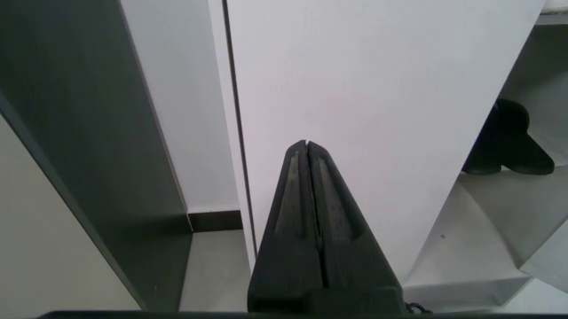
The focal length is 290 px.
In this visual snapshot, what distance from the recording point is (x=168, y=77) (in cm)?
50.8

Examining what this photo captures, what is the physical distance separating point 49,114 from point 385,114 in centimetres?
31.4

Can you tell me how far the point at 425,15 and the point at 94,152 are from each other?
367mm

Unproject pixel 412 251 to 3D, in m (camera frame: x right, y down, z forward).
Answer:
(0.187, 0.127, 0.426)

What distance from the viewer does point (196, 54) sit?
0.485 m

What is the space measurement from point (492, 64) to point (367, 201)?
176mm

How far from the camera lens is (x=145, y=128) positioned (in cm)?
49.8

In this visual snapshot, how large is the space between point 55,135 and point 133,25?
24.1 cm

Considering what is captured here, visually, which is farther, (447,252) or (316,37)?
(447,252)

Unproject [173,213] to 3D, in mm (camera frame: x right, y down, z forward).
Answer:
(-226, 107, 624)

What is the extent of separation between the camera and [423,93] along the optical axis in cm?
25.8

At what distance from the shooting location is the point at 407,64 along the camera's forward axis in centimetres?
23.9

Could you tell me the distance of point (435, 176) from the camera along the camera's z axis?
328mm

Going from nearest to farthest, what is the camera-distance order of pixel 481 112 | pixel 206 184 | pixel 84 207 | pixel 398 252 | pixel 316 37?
pixel 316 37 → pixel 481 112 → pixel 84 207 → pixel 398 252 → pixel 206 184

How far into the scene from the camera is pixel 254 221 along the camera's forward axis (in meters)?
0.348

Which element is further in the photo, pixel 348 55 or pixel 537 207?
pixel 537 207

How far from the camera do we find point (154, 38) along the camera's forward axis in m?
0.467

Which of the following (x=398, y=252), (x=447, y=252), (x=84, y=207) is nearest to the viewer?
(x=84, y=207)

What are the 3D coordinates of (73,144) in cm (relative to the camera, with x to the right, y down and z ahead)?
(-22.1, -1.9, 31.7)

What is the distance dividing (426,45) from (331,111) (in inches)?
3.45

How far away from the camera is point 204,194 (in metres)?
0.695

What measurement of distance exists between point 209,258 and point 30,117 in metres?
0.529

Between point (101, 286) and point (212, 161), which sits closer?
point (101, 286)
